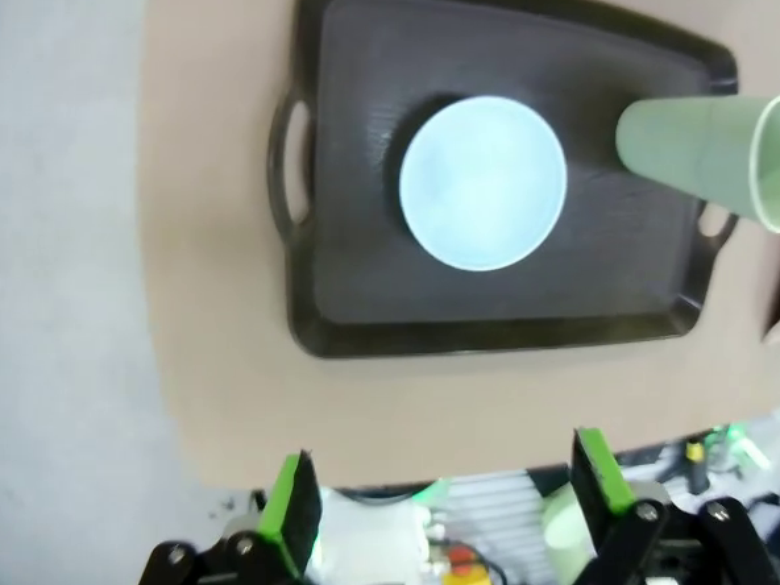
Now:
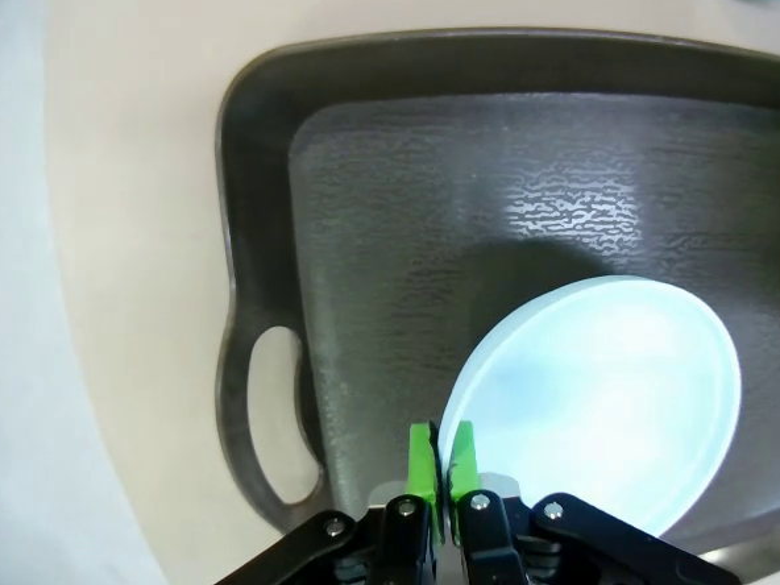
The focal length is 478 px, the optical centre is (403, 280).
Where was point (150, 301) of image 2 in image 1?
[222, 84]
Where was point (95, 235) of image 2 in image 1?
[192, 41]
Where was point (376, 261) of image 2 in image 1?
[363, 73]
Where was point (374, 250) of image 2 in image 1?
[363, 67]
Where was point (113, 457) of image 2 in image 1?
[158, 203]
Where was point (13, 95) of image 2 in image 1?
out of view
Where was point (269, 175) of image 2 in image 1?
[314, 19]
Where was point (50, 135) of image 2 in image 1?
out of view
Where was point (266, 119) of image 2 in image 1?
out of view
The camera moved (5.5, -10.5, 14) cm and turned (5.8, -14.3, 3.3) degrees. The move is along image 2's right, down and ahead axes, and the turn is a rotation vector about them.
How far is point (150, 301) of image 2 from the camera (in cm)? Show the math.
Match in image 1: (222, 84)
Lens distortion: too large to triangulate
Depth by eye ≈ 18.4 cm
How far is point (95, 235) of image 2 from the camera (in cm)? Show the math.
Match in image 1: (192, 41)
Lens distortion: too large to triangulate
Depth by eye ≈ 17.5 cm
